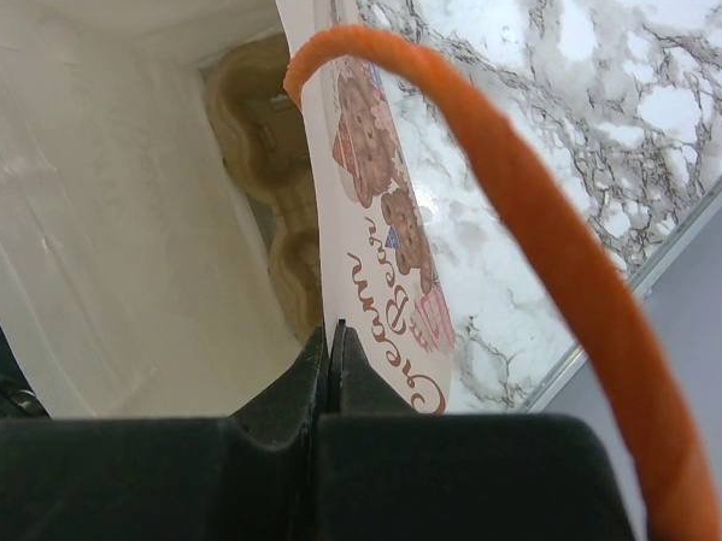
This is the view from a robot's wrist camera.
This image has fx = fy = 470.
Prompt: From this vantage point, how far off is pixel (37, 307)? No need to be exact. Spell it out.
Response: One hundred seventy-eight millimetres

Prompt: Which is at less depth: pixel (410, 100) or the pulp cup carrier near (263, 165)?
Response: The pulp cup carrier near (263, 165)

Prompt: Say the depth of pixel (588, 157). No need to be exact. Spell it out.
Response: Three hundred eighty-eight millimetres

